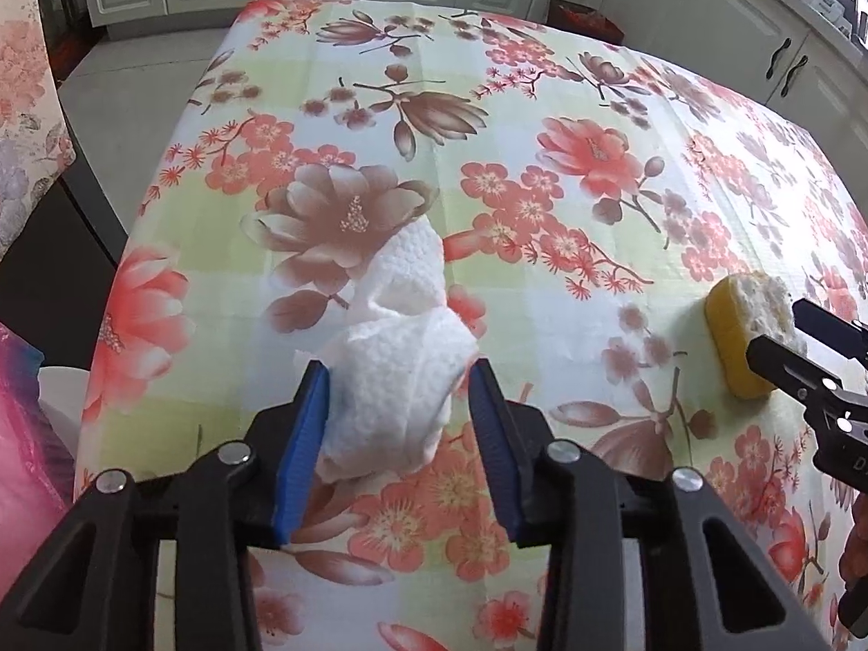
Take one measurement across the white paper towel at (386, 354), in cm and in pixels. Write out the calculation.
Actual size ≈ 3.6 cm
Opposite edges: (340, 334), (457, 385)
Size in pixels = √((457 - 340)² + (385 - 334)²) = 128 px
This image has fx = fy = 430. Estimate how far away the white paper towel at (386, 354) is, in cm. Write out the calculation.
Distance from the camera = focal length × actual size / size in pixels = 430 × 3.6 / 128 = 12.1 cm
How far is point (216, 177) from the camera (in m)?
0.196
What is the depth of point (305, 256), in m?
0.179
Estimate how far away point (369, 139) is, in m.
0.223
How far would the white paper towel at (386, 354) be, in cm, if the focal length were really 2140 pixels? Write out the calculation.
Distance from the camera = focal length × actual size / size in pixels = 2140 × 3.6 / 128 = 60.2 cm
